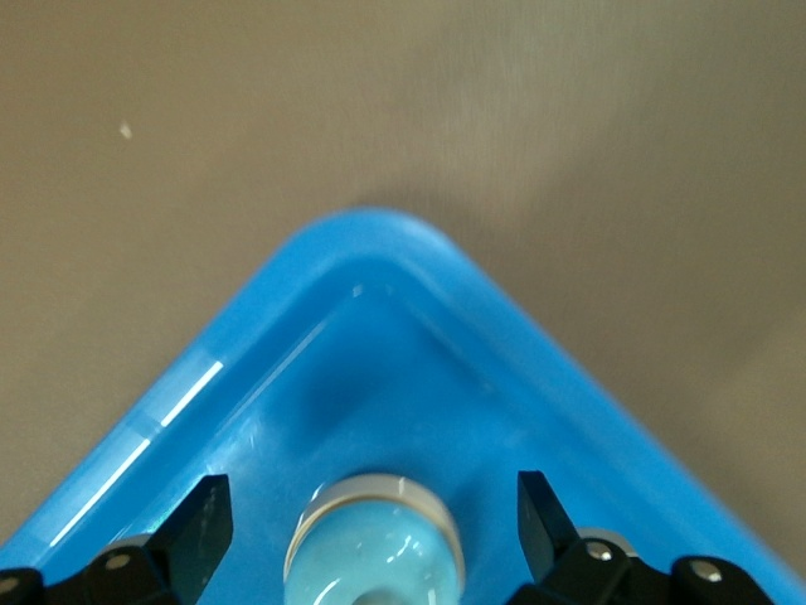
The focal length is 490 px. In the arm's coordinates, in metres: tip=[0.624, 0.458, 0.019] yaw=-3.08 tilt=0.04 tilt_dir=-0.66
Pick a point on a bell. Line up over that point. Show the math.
Bell: at (373, 545)
Where the gripper would land: (377, 460)
Gap right in the image: about 0.001 m
Gap up in the image: about -0.017 m
Image right, in the arm's axes = (cos(yaw), sin(yaw)) = (cos(-3.08), sin(-3.08)) = (-0.998, -0.062)
Image up, in the arm's axes = (-sin(yaw), cos(yaw)) = (0.062, -0.998)
Move = gap right * image right + gap up * image up = 0.001 * (-0.998, -0.062) + (-0.017) * (0.062, -0.998) = (-0.002, 0.017) m
Target = tip + move = (0.624, 0.458) + (-0.002, 0.017) = (0.622, 0.475) m
Length of the move = sqrt((-0.002)^2 + 0.017^2) = 0.017 m
Lined up already (within 0.02 m)? 0.017 < 0.02, so yes
